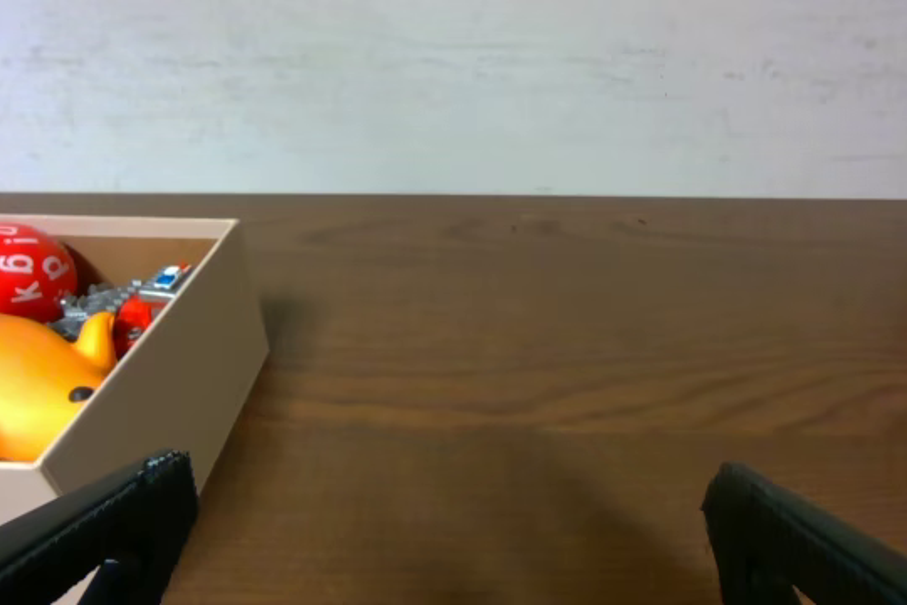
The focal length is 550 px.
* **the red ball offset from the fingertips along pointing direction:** 21 centimetres.
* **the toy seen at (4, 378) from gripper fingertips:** 25 centimetres.
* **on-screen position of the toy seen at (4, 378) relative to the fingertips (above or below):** Above.
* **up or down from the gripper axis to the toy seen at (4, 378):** Down.
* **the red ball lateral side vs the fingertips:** Left.
